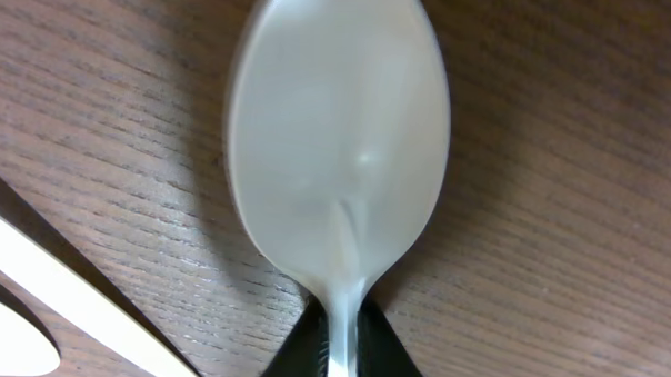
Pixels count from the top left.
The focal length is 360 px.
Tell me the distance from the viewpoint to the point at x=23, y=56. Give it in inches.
2.5

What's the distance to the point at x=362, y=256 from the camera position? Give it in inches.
3.2

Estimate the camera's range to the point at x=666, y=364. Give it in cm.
10.9

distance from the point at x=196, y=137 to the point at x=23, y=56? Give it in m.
0.032

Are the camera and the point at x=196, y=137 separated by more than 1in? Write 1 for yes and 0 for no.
1

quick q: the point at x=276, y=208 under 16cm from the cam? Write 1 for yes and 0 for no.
1

